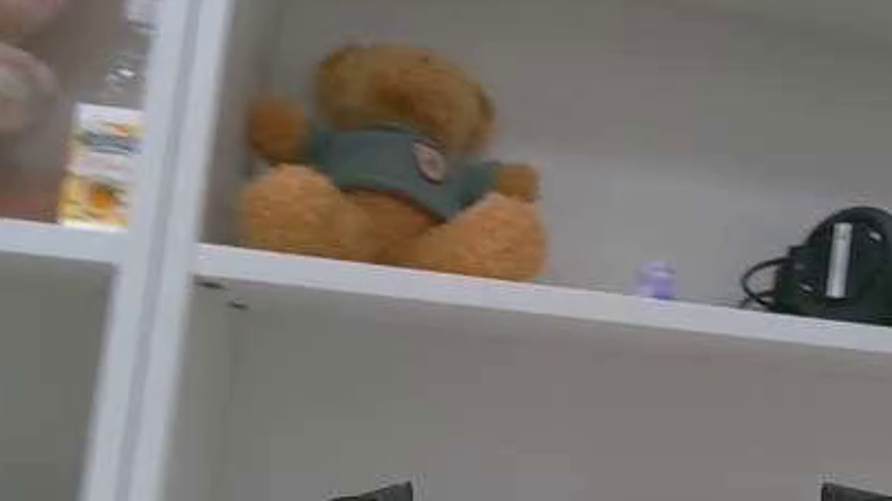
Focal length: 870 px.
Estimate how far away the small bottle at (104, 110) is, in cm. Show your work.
True span ≈ 3.9 cm
Endpoints: (75, 106), (143, 116)
Apparent span = √((143 - 75)² + (116 - 106)²) = 69 px
Depth = focal length × true span / apparent span = 870 × 3.9 / 69 = 49.2 cm
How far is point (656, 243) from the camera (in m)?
0.82
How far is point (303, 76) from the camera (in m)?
0.75
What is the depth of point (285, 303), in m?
0.61
